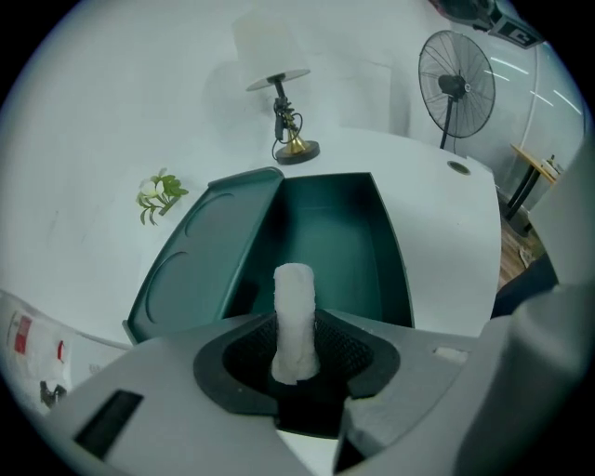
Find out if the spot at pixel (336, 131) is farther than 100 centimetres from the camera no
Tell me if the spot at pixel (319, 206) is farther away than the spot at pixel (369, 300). yes
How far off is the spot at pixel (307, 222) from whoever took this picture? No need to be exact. approximately 21 centimetres
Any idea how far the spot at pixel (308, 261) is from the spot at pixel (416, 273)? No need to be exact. approximately 13 centimetres
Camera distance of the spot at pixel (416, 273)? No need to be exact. approximately 14 centimetres
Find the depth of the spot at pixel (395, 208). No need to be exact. approximately 19 centimetres
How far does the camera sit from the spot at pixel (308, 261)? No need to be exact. approximately 17 centimetres
